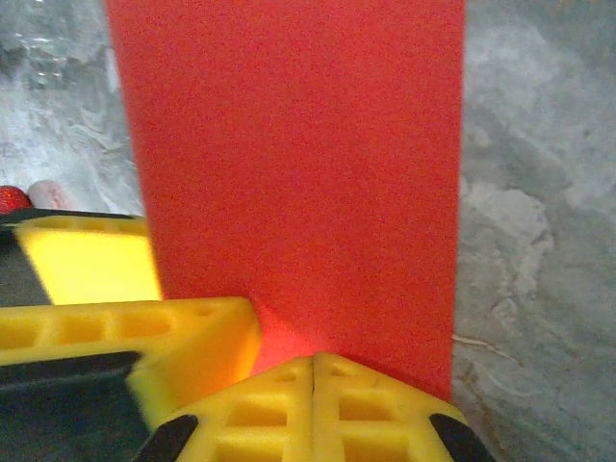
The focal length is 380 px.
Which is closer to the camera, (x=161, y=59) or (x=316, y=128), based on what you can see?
(x=316, y=128)

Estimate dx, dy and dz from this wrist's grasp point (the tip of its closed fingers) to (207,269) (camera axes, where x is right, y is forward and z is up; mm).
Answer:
(-32, 21, 24)

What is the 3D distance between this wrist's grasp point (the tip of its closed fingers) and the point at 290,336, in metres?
0.011

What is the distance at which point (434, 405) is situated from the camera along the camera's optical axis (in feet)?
0.216

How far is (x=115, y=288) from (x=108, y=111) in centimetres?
9.4

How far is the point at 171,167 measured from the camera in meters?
0.117

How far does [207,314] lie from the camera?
3.50 inches

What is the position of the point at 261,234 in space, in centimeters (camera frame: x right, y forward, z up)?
(-1.2, 9.7, -0.1)

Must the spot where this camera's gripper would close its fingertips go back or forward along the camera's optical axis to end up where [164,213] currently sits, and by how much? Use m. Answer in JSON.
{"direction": "forward", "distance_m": 0.030}

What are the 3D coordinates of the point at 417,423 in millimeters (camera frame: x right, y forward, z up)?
(18, 61, -31)

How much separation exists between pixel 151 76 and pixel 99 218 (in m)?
0.056

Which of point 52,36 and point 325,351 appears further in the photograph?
point 52,36

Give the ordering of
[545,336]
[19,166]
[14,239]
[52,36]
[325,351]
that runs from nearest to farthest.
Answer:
[545,336]
[325,351]
[14,239]
[52,36]
[19,166]

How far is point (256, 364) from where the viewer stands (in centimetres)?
11.1

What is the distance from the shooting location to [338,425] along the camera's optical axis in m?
0.060

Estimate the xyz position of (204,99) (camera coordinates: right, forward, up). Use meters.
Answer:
(-0.028, 0.100, 0.035)

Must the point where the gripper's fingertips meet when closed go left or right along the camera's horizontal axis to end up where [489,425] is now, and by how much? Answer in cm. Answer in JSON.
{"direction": "right", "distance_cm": 3.4}

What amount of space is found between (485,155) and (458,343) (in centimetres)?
3.6

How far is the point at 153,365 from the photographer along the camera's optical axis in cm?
6.7

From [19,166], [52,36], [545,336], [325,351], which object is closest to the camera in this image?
[545,336]

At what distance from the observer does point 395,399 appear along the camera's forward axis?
0.227 feet

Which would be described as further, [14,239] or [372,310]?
[14,239]

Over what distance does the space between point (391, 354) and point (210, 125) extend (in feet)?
0.241

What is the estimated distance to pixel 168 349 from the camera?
7.2 cm

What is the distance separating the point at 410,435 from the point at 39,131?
355 millimetres

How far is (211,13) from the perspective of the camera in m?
0.091
